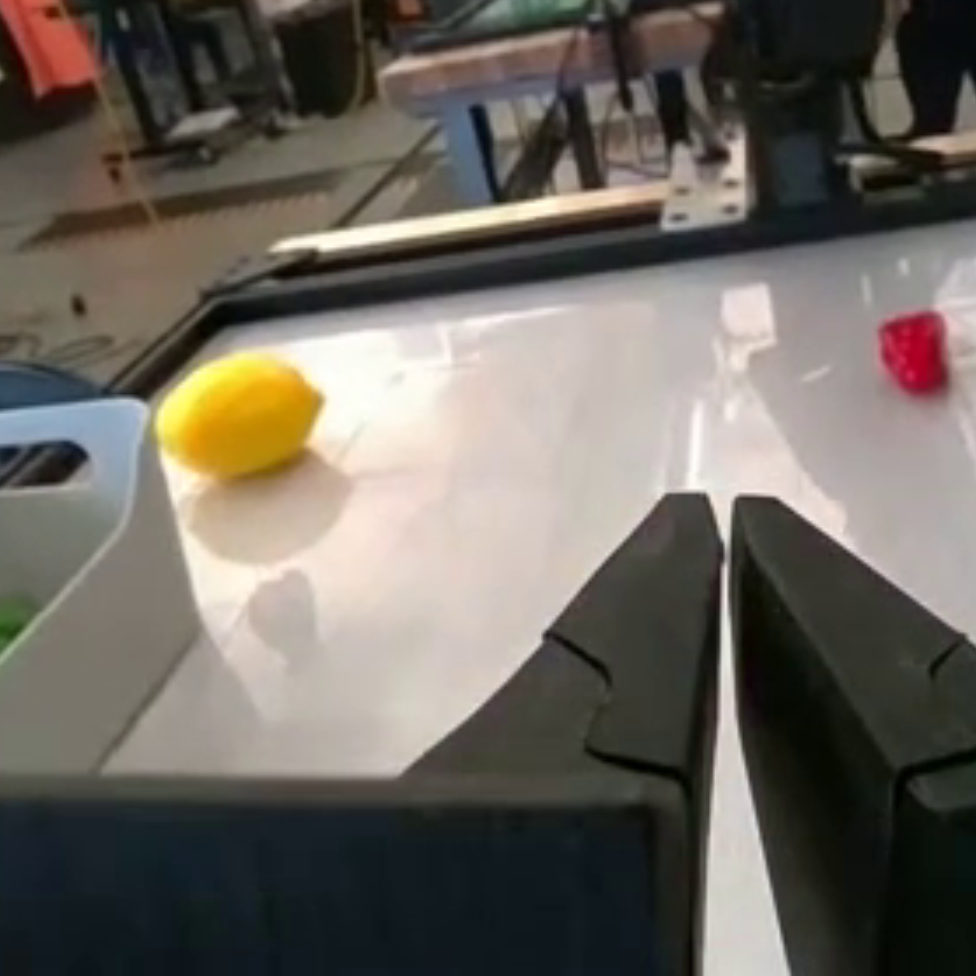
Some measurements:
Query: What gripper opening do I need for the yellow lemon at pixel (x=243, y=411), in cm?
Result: 5.9 centimetres
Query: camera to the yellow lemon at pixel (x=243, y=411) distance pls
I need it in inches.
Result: 19.2 inches
